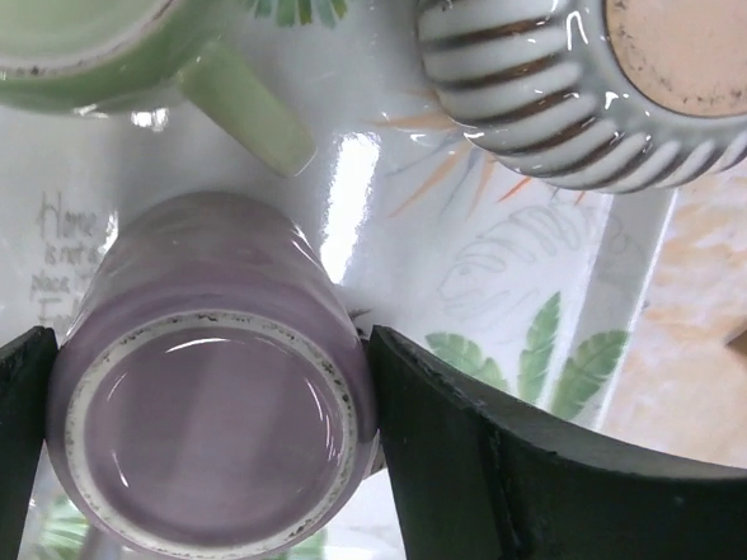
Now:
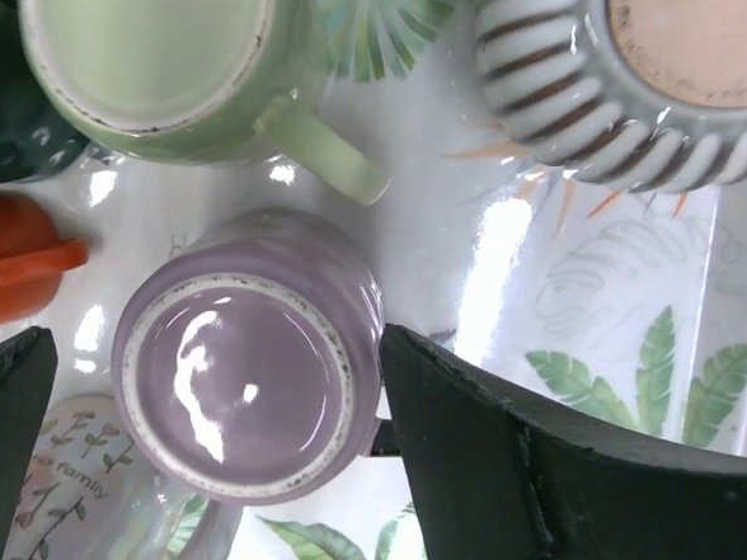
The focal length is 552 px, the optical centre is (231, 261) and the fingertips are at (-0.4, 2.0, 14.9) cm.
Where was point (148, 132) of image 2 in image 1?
[25, 74]
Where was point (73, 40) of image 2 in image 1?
out of view
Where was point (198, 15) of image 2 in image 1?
out of view
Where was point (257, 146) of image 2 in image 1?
[168, 97]
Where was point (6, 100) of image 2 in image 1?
out of view
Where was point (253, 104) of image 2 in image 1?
[177, 48]
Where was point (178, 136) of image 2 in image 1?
[70, 83]
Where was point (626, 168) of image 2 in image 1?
[577, 168]
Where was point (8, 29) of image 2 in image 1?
out of view
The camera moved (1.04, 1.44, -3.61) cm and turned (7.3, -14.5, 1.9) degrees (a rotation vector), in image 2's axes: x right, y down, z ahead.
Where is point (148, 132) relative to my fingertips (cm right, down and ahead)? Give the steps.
In image 1: (25, 74)
Lens distortion: small
Corrected for the turn = (25, 74) rotated by (-7.3, 14.5, -1.9) degrees = (173, 162)
Shift in y = 162 - 132 = 30 px
Pixels from centre = 162 - 261 = -99 px
Depth = (focal length * move down - pixels from centre * move ahead) / shift = (552 * 1.44 - (-99) * (-3.61)) / 30 = (794.88 - 357.39) / 30 = 437.49 / 30 = 14.6 cm
Right of the camera = (x - centre x) * depth / focal length = (148 - 231) * 14.6 / 552 = -2.2 cm
Down from the camera = (y - centre y) * depth / focal length = (132 - 261) * 14.6 / 552 = -3.4 cm
Offset = (right, down, depth) - fingertips = (-2.2, -3.4, 14.6) - (-0.4, 2.0, 14.9) = (-1.8, -5.4, -0.3) cm
Between the fingers? no
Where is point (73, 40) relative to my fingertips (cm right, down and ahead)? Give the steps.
In image 1: out of view, so can't triangulate
Depth ≈ 15.2 cm
Right of the camera = (x - centre x) * depth / focal length = (73 - 231) * 15.2 / 552 = -4.4 cm
Down from the camera = (y - centre y) * depth / focal length = (40 - 261) * 15.2 / 552 = -6.1 cm
Offset = (right, down, depth) - fingertips = (-4.4, -6.1, 15.2) - (-0.4, 2.0, 14.9) = (-4.0, -8.1, 0.3) cm
Between the fingers? no
